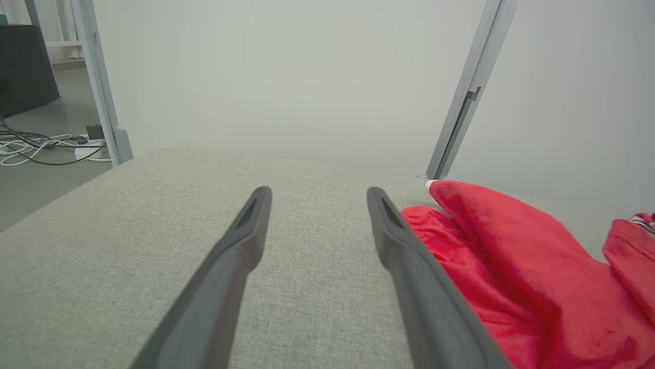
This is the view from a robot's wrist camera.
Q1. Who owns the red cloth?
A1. Can't tell from the photo.

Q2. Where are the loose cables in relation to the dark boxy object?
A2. The cables are on the floor next to the dark boxy object.

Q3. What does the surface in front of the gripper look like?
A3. It is a plain grey surface with a fabric-like texture.

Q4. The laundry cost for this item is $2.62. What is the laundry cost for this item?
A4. The laundry cost is $2.62.

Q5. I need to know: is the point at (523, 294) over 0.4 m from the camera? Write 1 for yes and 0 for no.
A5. 0

